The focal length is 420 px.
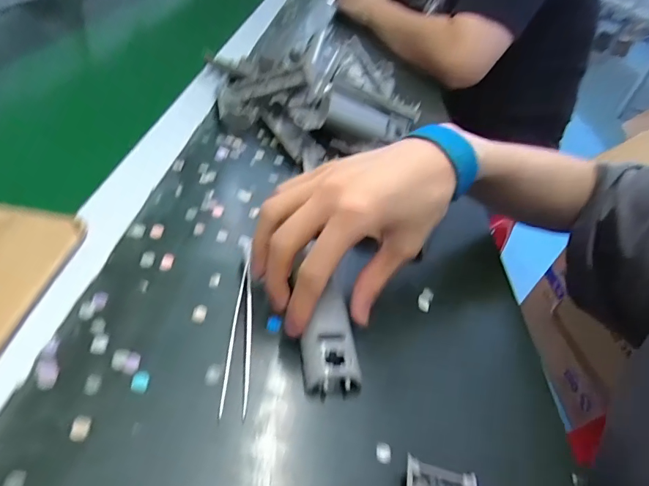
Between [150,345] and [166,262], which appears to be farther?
[166,262]

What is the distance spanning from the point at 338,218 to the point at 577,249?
0.244 meters

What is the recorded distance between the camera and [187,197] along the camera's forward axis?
347mm

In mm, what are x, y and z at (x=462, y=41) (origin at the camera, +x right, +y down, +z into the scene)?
(234, -342, 716)

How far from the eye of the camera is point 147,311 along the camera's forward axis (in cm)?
25.9

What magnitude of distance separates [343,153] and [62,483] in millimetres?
366

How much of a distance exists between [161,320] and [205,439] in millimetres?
80

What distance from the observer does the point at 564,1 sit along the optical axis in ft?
2.206

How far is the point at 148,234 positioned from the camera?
30.6 cm

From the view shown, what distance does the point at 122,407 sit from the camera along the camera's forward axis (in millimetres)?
214

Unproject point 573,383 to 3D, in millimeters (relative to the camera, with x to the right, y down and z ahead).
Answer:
(666, 378, 1133)

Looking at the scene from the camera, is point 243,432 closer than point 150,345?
Yes

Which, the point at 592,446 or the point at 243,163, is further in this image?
the point at 592,446

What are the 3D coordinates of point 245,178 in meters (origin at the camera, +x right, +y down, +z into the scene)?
(-0.072, -0.059, 0.385)

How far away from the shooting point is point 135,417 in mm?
212

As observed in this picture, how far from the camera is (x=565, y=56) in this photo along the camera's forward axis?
777mm

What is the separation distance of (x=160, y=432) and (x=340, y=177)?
0.166 metres

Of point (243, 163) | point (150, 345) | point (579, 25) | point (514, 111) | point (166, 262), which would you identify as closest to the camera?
point (150, 345)

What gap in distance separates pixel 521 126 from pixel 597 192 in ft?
1.975

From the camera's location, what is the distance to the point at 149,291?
0.886 feet

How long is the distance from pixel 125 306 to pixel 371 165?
6.79 inches

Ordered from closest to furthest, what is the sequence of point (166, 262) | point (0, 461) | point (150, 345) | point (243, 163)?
point (0, 461) < point (150, 345) < point (166, 262) < point (243, 163)

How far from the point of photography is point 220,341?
253mm
